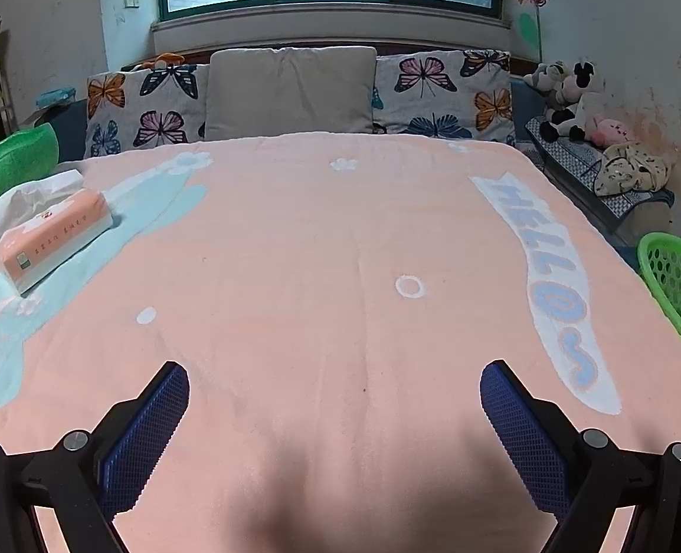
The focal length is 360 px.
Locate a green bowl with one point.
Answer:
[0, 174]

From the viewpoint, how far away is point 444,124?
1151 mm

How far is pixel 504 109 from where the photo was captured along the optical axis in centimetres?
117.1

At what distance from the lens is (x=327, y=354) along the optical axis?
255mm

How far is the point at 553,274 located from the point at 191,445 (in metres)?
0.351

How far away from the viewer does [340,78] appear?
1.092 meters

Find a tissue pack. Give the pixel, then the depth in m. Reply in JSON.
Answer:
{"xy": [50, 230], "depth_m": 0.309}

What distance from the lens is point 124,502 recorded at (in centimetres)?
6.1

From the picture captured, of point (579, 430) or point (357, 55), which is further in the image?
point (357, 55)

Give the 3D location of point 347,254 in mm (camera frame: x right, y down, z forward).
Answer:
(7, -21, 348)

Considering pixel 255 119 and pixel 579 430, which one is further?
pixel 255 119

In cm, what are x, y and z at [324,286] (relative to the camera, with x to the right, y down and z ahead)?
(-1.4, 0.9, 31.2)

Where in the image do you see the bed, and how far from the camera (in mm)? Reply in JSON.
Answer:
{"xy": [333, 275], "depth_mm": 323}

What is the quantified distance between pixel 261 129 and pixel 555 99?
3.876 feet

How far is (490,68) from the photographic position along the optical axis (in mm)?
1101

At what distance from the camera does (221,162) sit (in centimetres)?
53.0

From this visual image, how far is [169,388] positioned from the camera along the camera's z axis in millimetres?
97

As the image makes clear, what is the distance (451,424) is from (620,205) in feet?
3.497

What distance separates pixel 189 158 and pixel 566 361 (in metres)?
0.590

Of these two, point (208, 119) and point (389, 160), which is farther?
point (208, 119)
